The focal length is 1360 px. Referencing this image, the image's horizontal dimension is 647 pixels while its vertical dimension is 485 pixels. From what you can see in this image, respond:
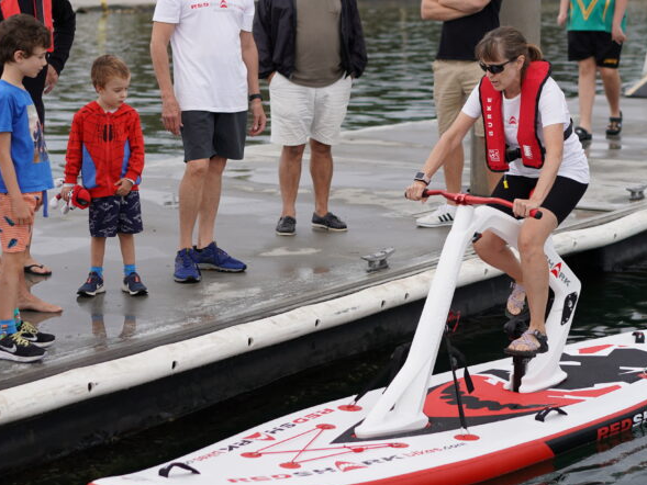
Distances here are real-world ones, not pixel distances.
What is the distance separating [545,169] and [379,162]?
5520mm

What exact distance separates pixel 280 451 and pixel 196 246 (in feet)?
7.99

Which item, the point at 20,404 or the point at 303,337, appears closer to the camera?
the point at 20,404

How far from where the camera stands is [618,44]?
1245 centimetres

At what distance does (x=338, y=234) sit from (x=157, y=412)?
260 centimetres

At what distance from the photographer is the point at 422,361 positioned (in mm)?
6216

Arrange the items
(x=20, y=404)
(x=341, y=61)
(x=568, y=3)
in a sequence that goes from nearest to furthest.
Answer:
(x=20, y=404) → (x=341, y=61) → (x=568, y=3)

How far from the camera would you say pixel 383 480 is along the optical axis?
592 centimetres

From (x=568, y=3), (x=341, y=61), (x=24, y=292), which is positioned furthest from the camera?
(x=568, y=3)

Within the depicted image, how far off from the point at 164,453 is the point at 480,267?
2.70 metres

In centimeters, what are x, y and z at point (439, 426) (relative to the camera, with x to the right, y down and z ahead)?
(55, 87, 645)

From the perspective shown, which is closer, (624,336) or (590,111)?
(624,336)

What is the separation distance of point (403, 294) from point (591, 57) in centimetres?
556

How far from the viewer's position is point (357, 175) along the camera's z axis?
37.4 ft

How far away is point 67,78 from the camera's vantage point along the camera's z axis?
79.5 feet

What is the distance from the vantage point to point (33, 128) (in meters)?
6.70

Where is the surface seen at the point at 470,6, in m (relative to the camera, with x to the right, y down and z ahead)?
(1.00, -1.60, 9.20)

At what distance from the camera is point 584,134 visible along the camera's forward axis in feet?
41.1

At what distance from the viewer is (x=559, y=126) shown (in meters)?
6.59

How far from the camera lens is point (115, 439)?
21.8 feet

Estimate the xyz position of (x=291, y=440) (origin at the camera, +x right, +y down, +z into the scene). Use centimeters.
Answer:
(-15, 90, 620)

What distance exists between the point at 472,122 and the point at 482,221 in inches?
24.5
